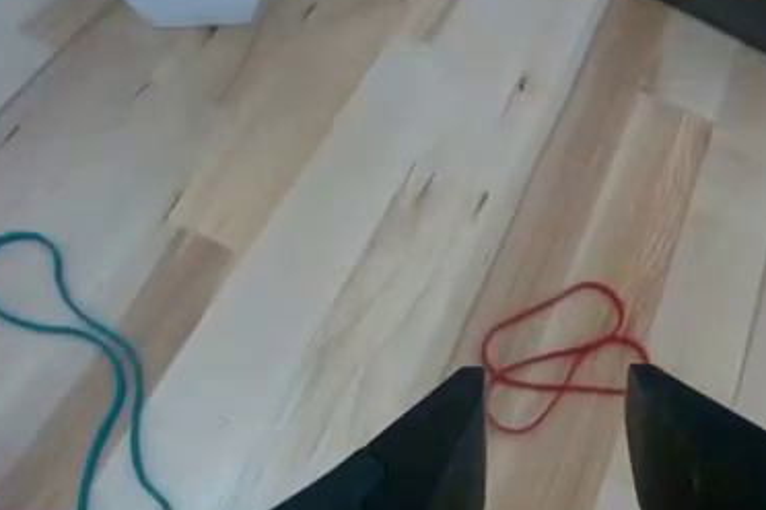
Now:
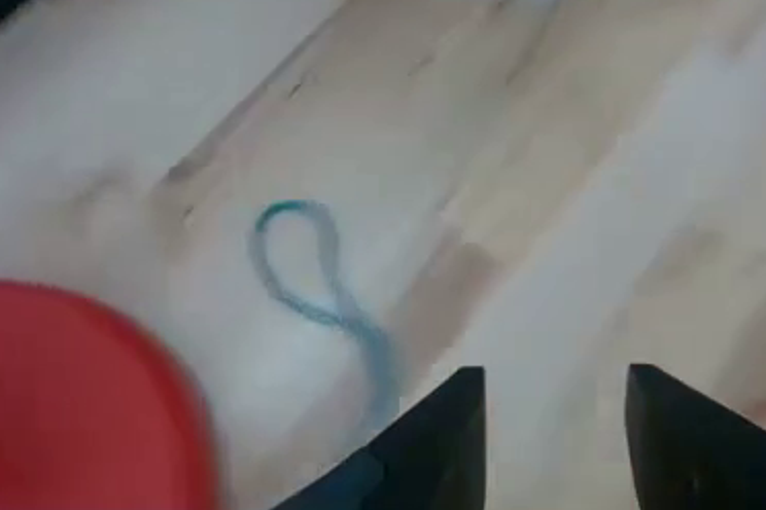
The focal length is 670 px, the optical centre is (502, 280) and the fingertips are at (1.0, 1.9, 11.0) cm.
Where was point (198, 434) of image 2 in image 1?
out of view
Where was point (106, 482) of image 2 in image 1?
out of view
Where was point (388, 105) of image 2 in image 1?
[104, 136]
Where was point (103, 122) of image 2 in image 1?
out of view
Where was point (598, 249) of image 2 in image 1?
[323, 222]
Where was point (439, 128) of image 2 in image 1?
[156, 148]
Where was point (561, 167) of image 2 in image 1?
[279, 159]
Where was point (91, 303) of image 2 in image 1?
out of view
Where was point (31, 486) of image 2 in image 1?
out of view
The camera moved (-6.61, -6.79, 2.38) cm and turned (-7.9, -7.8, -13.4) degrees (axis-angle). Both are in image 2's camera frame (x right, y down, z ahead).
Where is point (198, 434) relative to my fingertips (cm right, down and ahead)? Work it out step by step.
Same point in image 1: out of view, so can't triangulate
Depth by eye ≈ 22.8 cm
Right of the camera = (x − centre x) × depth / focal length = (198 − 502) × 22.8 / 670 = -10.3 cm
Down from the camera = (y − centre y) × depth / focal length = (434 − 280) × 22.8 / 670 = 5.2 cm
From the fingertips = (right, down, depth) − fingertips = (-10.3, 5.2, 22.8) − (1.0, 1.9, 11.0) = (-11.3, 3.3, 11.8) cm
Between the fingers? no
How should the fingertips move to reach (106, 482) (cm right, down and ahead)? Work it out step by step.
Same point in image 1: out of view, so can't triangulate
Depth by eye ≈ 20.9 cm
Right of the camera ≈ -12.5 cm
Down from the camera ≈ 6.4 cm
From the fingertips = (right, down, depth) − fingertips = (-12.5, 6.4, 20.9) − (1.0, 1.9, 11.0) = (-13.5, 4.5, 9.9) cm
Between the fingers? no
